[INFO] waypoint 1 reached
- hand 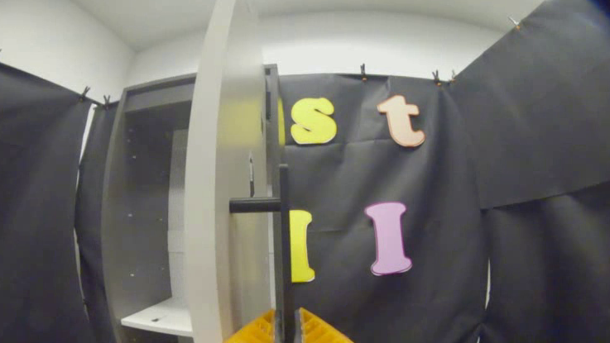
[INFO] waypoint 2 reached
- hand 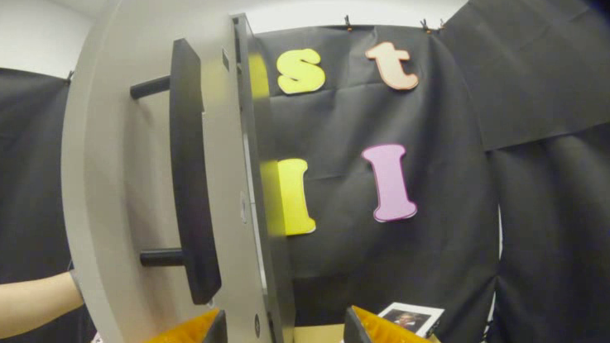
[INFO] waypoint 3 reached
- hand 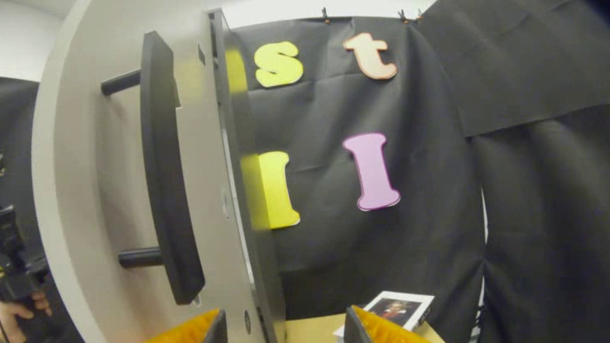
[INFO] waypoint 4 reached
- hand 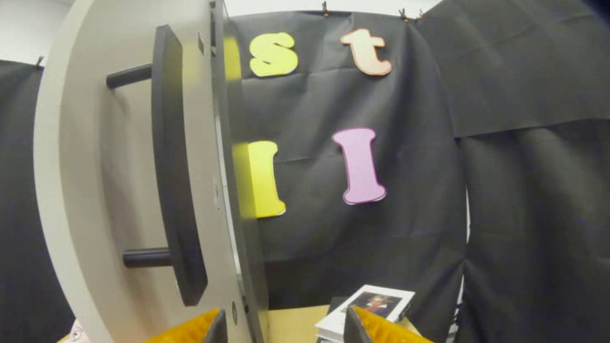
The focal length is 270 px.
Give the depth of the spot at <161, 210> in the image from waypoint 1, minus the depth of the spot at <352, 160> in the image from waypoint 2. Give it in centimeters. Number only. -28.9
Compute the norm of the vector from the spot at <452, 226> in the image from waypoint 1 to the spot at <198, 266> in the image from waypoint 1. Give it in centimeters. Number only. 103.5
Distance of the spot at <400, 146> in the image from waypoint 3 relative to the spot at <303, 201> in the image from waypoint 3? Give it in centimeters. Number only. 42.2
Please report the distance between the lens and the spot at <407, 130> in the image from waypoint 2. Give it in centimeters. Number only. 93.3
